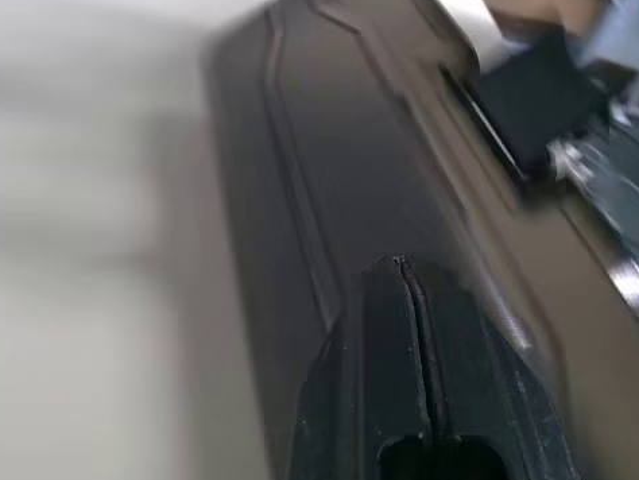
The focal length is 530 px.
In camera coordinates, the surface at (326, 421) has a depth of 6 centimeters.
The surface at (450, 328) lies at roughly 7 centimeters from the camera.
Relative to the camera, the surface at (531, 421) sits at a depth of 6 centimeters.
